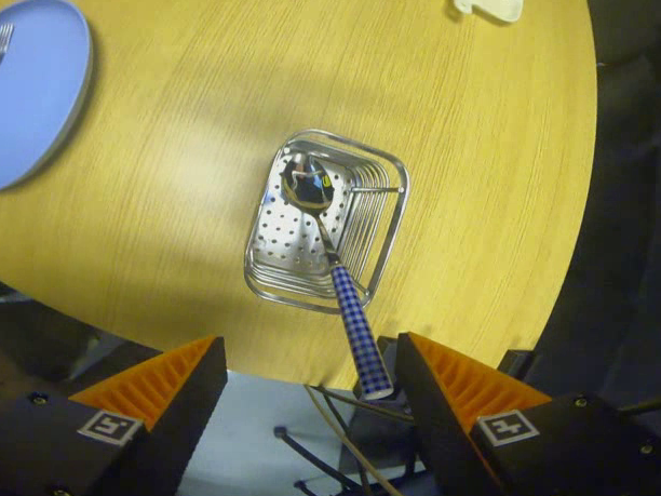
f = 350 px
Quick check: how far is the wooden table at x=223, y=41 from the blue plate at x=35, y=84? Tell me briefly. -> roughly 18.2 centimeters
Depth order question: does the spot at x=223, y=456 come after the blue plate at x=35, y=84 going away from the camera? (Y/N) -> Y
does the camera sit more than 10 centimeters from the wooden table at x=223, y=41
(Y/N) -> Y
